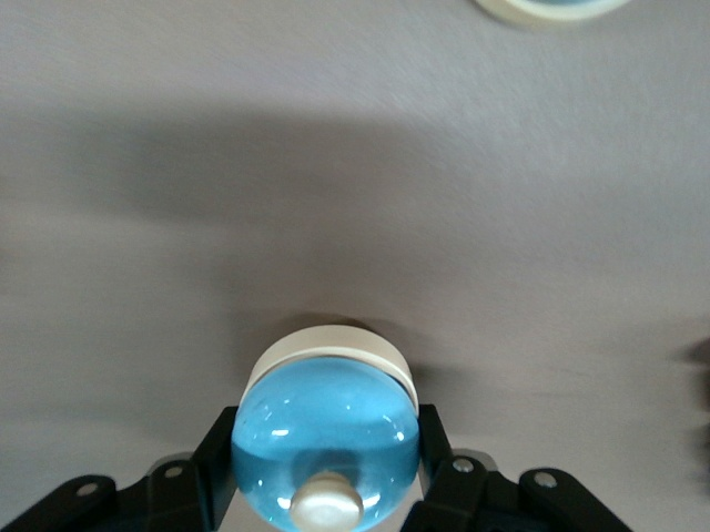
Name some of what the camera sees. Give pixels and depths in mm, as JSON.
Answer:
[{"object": "blue bell", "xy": [325, 444], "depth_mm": 115}]

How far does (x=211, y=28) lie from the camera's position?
123mm

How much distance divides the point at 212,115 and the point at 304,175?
33mm

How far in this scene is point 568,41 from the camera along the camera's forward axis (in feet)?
0.406

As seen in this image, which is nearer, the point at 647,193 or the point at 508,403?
the point at 647,193

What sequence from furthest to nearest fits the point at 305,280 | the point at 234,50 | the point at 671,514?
the point at 671,514
the point at 305,280
the point at 234,50

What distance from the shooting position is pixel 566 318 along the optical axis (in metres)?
0.150

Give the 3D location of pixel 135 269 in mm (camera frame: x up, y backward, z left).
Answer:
(-1, -145, 75)

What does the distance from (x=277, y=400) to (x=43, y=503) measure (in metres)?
0.058

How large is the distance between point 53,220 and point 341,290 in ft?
0.319

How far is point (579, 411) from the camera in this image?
0.162 m

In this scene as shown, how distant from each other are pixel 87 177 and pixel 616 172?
6.62 inches

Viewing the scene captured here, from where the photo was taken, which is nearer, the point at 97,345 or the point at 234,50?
the point at 234,50

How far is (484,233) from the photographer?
141 millimetres

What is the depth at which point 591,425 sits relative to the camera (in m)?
0.164

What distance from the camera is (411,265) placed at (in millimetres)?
144

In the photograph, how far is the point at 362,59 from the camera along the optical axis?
12.5 cm

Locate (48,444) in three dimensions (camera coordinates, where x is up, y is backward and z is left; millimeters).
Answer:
(-69, -166, 121)
